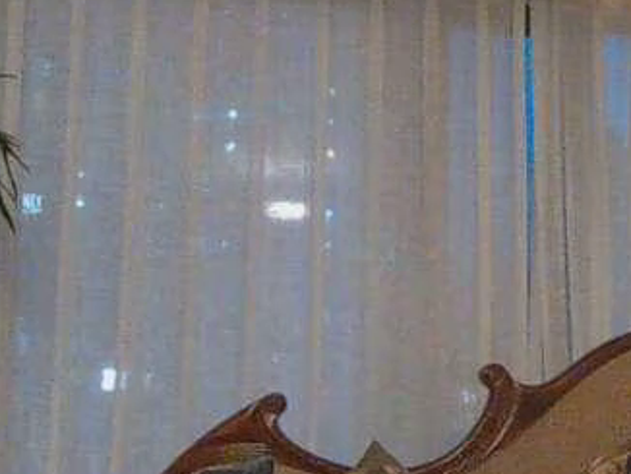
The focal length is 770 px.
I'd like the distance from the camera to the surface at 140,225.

Roughly 256 centimeters.

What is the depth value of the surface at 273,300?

Roughly 256 centimeters.

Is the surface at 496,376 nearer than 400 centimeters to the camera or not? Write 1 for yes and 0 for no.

1

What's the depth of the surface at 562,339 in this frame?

Roughly 259 centimeters.

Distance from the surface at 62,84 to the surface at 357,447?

Roughly 151 centimeters.

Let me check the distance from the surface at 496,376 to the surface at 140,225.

Roughly 127 centimeters.

